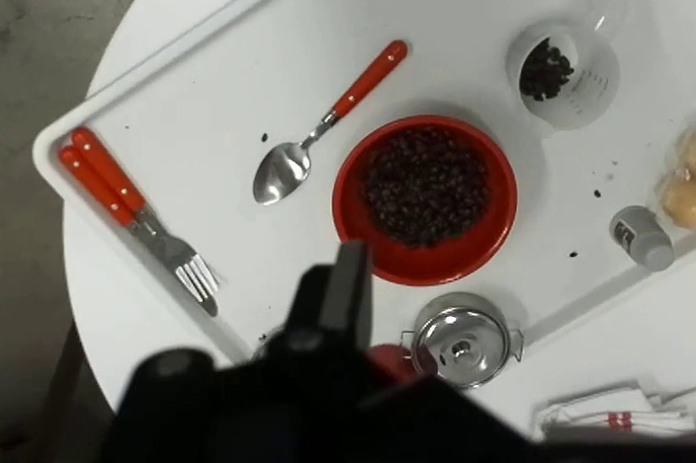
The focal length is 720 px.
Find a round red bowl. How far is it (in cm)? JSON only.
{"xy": [414, 268], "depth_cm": 69.9}
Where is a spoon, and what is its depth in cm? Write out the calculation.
Location: (283, 171)
Endpoints: (255, 197), (406, 46)
Size in the image = √((406 - 255)² + (197 - 46)²) = 214 px
Actual size ≈ 20.3 cm
Depth = focal length × actual size / size in the image = 720 × 20.3 / 214 = 68.3 cm
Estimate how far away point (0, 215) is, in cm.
152.1
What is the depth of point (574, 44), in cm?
66.2
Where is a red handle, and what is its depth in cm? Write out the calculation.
Location: (392, 55)
Endpoints: (335, 112), (404, 43)
Size in the image = √((404 - 335)² + (112 - 43)²) = 98 px
Actual size ≈ 8.9 cm
Depth = focal length × actual size / size in the image = 720 × 8.9 / 98 = 65.4 cm
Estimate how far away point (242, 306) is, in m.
0.736
